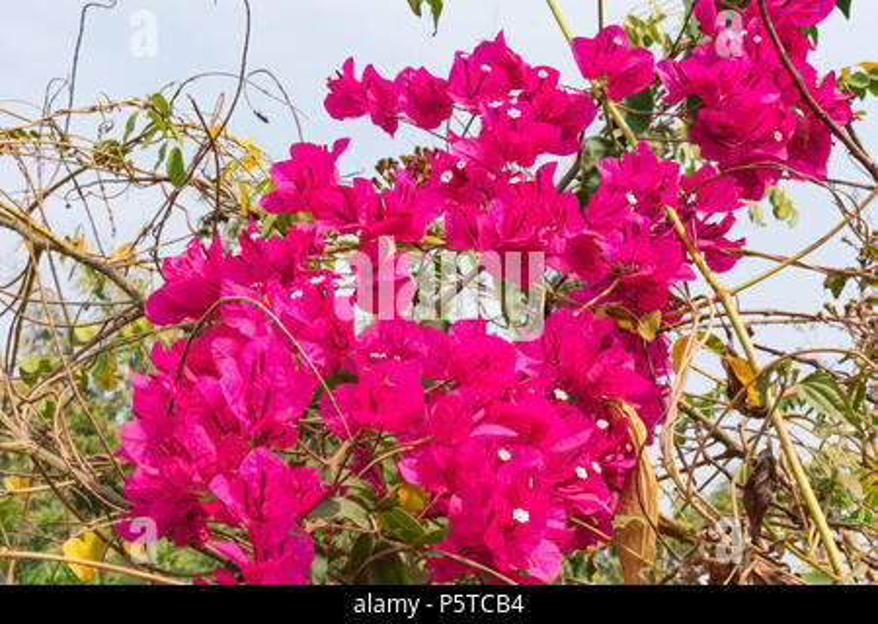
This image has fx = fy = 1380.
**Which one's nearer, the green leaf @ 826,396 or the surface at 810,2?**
green leaf @ 826,396

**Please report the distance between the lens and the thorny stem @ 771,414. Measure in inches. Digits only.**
32.0

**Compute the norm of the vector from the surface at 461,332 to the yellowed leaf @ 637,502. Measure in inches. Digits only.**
5.8

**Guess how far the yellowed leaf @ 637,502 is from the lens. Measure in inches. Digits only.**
32.3

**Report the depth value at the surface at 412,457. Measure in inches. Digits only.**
30.7

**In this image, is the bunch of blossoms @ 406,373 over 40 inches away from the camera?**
No.

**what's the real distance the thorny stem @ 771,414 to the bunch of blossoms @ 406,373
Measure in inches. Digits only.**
8.7

